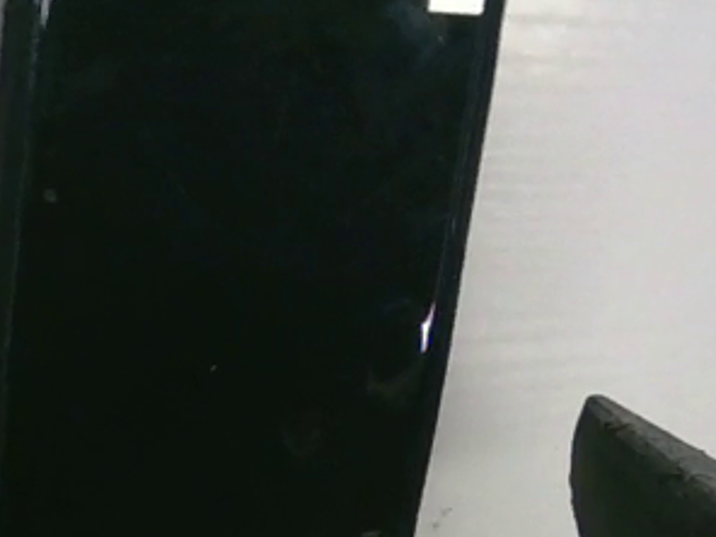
Please tell me the depth of the spot at 492,68 as seen from the camera. (in cm) Just the number. Answer: 17.4
the depth at the spot at 85,293 (cm)? Just the number. Answer: 14.6
Say which is more distant from the camera: the spot at 105,497 or the spot at 463,286. Answer: spot at 463,286
closer to camera: the spot at 177,35 or the spot at 458,533? Answer: spot at 177,35
From where this photo was taken, how far away is the spot at 453,52 (cm)? Just the number. Answer: 16.7
